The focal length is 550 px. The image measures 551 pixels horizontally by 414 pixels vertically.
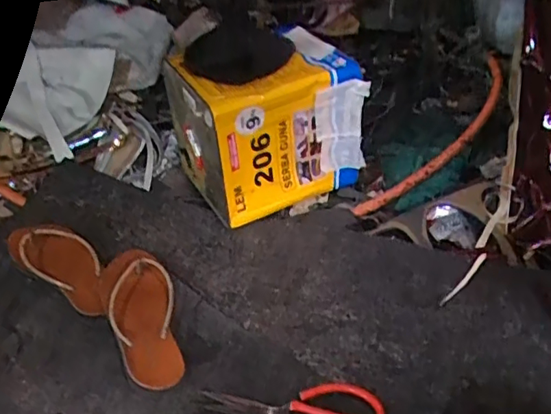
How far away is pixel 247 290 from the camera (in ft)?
2.63

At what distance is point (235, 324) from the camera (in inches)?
29.86

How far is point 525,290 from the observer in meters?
0.76

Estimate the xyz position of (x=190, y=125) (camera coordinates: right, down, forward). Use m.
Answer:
(-0.133, -0.127, 0.854)

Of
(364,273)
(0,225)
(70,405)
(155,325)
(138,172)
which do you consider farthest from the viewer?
(138,172)

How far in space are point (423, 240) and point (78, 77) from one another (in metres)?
0.72

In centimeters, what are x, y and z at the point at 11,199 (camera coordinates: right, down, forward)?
(-44.2, -1.2, 92.0)

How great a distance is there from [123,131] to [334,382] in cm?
60.7

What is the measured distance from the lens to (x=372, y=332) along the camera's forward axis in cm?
73.7

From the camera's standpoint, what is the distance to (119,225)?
2.920 feet

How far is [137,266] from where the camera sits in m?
0.78

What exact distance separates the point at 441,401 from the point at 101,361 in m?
0.42

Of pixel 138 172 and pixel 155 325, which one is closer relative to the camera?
pixel 155 325

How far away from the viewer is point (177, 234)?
0.89 m

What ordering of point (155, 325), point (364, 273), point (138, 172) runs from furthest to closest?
point (138, 172) → point (364, 273) → point (155, 325)

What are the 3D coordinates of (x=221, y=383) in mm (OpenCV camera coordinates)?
(-67, 218, 678)

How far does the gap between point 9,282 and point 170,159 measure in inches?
13.50

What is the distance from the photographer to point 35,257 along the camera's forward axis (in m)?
0.80

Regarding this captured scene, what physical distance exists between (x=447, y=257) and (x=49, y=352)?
0.57 m

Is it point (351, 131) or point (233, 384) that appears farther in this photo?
point (351, 131)

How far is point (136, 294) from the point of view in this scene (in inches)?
29.86

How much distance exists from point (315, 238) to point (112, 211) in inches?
13.32

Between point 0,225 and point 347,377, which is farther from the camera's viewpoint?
point 0,225
